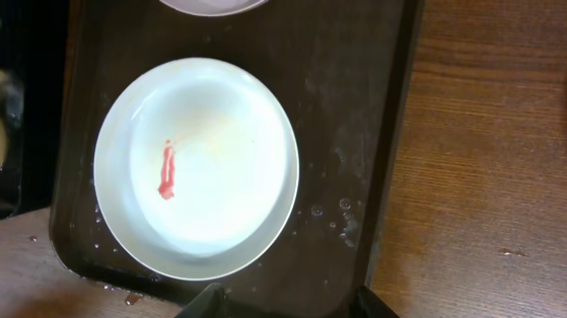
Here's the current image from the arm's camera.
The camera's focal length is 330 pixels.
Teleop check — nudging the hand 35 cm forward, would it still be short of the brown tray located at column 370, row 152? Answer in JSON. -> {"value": false}
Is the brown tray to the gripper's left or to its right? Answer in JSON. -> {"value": "right"}
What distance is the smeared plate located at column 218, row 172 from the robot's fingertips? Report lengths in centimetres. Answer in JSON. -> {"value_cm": 21.3}
